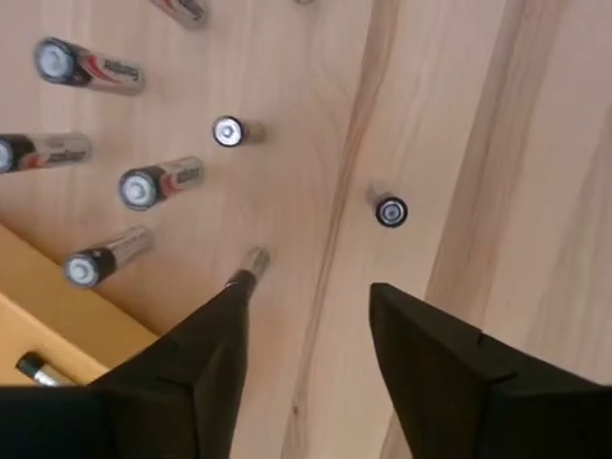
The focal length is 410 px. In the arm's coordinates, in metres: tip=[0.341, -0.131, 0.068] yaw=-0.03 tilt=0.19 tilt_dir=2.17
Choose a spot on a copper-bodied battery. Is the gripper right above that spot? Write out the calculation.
Copper-bodied battery: pixel (151, 184)
Where the gripper would land: (315, 240)
Gap right in the image: about -0.056 m
Gap up in the image: about 0.029 m
Image right, in the arm's axes = (cos(yaw), sin(yaw)) = (cos(-0.03), sin(-0.03)) = (1.000, -0.030)
Image up, in the arm's axes = (-sin(yaw), cos(yaw)) = (0.030, 1.000)
Move = gap right * image right + gap up * image up = -0.056 * (1.000, -0.030) + 0.029 * (0.030, 1.000) = (-0.055, 0.031) m
Target = tip + move = (0.341, -0.131) + (-0.055, 0.031) = (0.286, -0.100) m
Distance to move = sqrt((-0.055)^2 + 0.031^2) = 0.063 m
Lined up (within 0.02 m)? 0.063 >= 0.02, so no
